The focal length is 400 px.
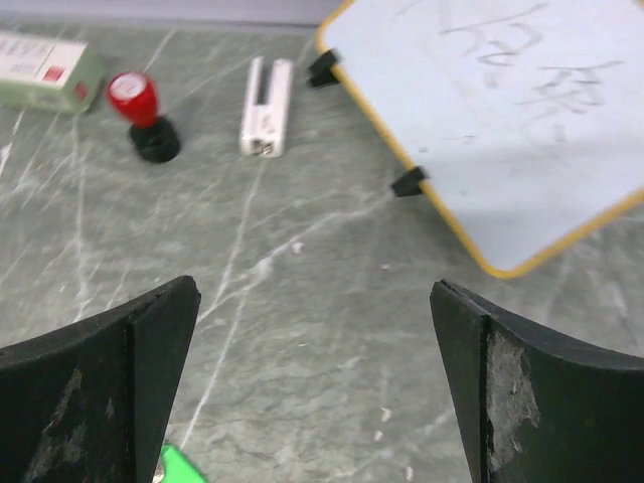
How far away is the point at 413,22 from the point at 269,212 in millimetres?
215

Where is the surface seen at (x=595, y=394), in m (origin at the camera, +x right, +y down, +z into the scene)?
(0.042, 0.025, 0.062)

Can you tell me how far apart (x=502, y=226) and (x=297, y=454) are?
9.07 inches

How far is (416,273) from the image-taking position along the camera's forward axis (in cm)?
33.5

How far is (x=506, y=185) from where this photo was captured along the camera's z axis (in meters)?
0.316

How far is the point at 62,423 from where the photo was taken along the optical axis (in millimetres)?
72

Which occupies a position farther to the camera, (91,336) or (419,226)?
(419,226)

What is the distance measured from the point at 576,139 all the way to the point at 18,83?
18.19 inches

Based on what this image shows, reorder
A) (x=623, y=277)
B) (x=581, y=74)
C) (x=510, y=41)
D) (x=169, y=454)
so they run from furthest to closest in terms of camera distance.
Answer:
(x=623, y=277)
(x=510, y=41)
(x=581, y=74)
(x=169, y=454)

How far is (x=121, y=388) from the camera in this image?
93 mm

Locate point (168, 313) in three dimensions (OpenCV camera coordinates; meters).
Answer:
(-0.051, 0.024, 0.124)

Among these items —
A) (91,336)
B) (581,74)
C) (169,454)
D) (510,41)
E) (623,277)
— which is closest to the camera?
(91,336)

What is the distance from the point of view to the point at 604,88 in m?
0.296

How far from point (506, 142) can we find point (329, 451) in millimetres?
272

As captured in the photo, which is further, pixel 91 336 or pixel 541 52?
pixel 541 52

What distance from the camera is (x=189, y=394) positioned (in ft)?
0.927

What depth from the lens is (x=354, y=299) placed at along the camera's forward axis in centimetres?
32.1

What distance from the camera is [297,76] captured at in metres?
0.410

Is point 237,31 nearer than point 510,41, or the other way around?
point 510,41

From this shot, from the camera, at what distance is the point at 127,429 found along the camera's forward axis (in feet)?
0.314

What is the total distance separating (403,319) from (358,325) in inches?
1.44

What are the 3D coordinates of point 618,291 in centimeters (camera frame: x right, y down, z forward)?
(25.4, 4.6, 34.4)
